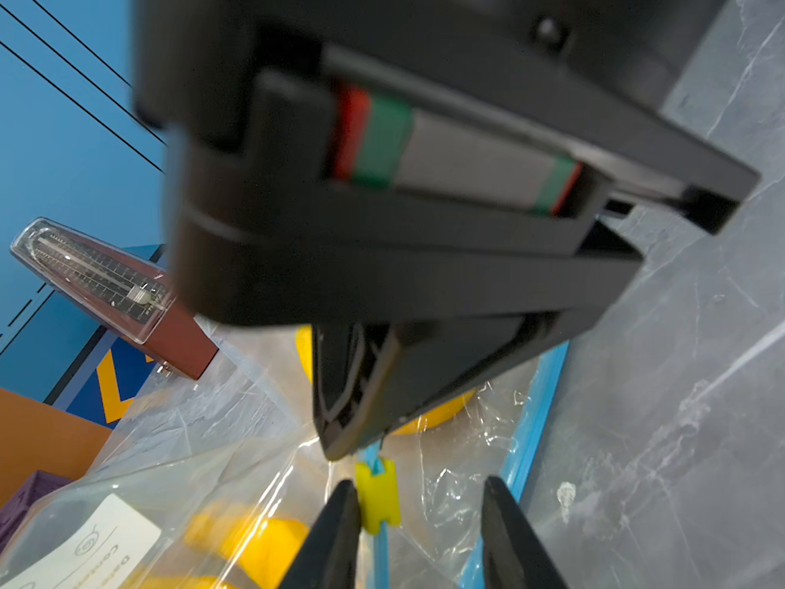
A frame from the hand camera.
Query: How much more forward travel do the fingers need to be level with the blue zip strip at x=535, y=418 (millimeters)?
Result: 79 mm
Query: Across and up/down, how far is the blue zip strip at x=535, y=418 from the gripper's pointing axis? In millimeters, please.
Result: 54 mm to the right / 57 mm down
